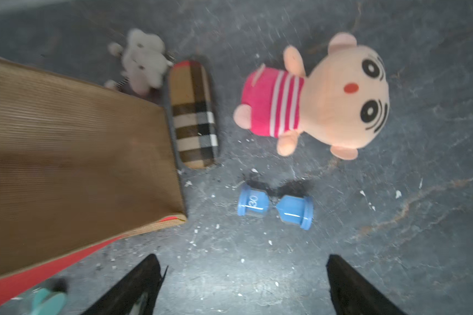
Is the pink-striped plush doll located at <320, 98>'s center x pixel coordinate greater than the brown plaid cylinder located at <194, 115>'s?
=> yes
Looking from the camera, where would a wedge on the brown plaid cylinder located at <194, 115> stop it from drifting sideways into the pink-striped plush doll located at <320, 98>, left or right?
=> right
